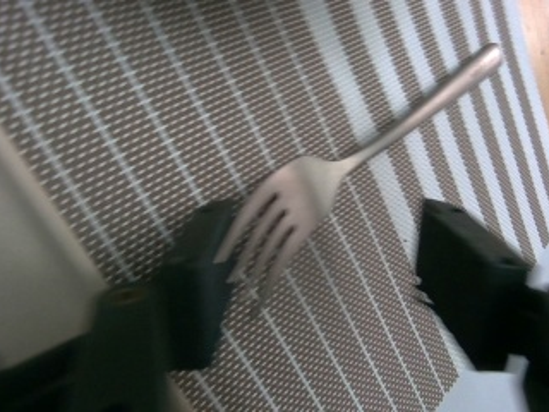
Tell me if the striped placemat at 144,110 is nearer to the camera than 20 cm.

Yes.

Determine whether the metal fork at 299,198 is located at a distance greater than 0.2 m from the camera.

No.

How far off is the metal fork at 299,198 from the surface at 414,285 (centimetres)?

6.7 cm.

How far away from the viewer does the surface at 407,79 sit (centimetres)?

14.5 cm.

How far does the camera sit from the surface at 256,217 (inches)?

4.3 in.

